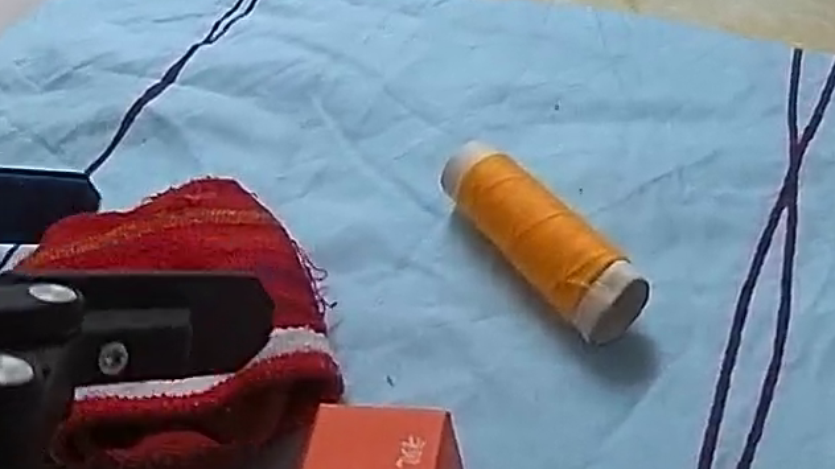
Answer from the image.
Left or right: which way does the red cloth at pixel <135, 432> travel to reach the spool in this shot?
right
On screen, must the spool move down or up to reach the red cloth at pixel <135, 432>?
down
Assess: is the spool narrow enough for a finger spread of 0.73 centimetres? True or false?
False
